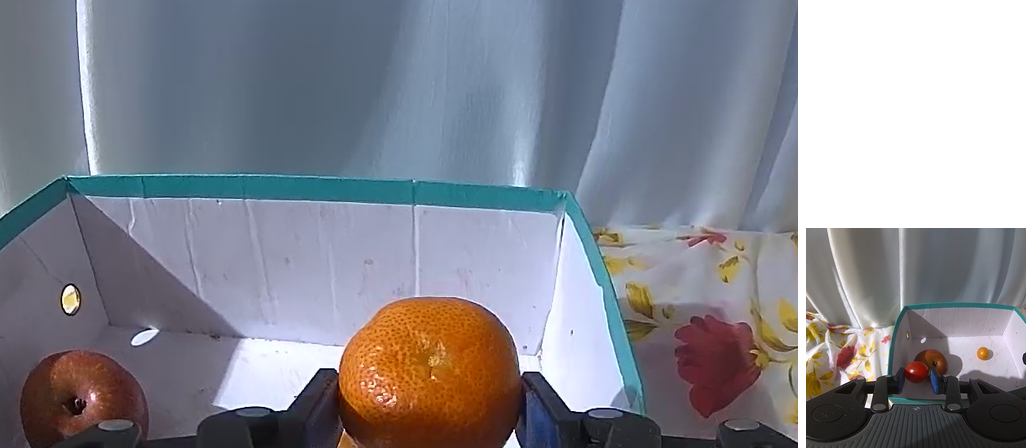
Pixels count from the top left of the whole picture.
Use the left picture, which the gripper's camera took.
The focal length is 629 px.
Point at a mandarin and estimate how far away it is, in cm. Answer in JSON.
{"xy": [429, 387], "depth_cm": 12.0}
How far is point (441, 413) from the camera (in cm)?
11.9
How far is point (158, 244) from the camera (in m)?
0.335
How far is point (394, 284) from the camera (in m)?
0.338
